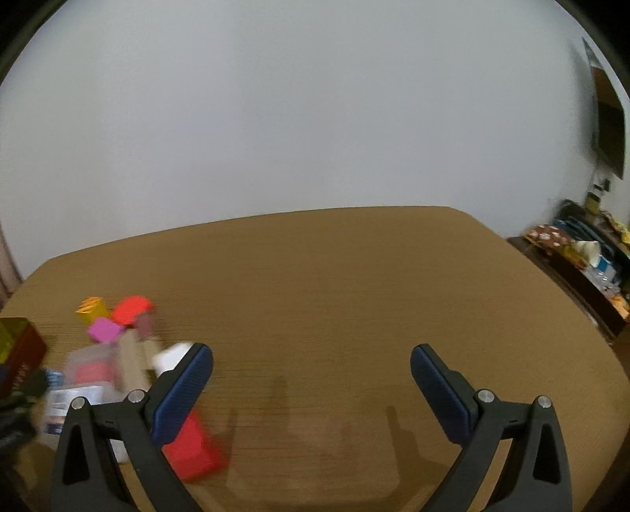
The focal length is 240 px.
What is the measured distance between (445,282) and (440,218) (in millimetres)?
190

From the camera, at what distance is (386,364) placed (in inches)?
6.63

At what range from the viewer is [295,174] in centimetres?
42.4

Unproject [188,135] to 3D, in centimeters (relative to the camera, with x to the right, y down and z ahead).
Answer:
(-22.6, -23.9, 34.7)

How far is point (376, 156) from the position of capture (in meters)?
0.422

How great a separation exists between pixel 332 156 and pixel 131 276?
39.0 centimetres

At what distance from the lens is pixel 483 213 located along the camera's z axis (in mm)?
518

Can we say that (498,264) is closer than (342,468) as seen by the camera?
No

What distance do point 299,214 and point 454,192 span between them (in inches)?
14.59

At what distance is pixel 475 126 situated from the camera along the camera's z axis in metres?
0.393

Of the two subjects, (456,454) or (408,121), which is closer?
(456,454)

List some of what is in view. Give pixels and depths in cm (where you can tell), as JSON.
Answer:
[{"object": "low cluttered shelf", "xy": [591, 260]}, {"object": "brown table", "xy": [354, 295], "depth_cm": 23.3}]

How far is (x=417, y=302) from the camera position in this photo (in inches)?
8.64

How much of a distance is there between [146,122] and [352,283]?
458mm

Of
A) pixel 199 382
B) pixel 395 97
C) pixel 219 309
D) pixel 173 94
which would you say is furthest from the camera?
pixel 395 97

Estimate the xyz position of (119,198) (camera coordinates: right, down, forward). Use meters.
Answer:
(-0.410, -0.147, 0.375)

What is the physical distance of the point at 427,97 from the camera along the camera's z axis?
358 millimetres

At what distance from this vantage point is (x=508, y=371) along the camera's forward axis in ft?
0.463
